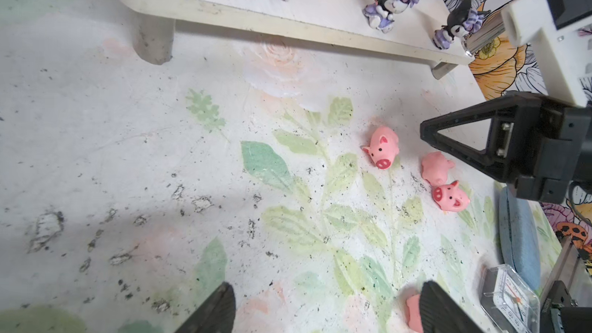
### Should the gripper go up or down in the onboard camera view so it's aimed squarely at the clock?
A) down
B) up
A) down

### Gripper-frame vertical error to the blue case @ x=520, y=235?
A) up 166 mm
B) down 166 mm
B) down 166 mm

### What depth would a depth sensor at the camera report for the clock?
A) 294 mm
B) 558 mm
A) 294 mm

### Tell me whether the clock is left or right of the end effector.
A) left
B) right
B) right

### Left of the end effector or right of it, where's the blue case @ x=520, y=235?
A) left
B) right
B) right

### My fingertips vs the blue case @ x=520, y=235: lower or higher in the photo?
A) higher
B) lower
B) lower

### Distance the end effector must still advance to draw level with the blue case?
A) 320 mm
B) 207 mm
B) 207 mm

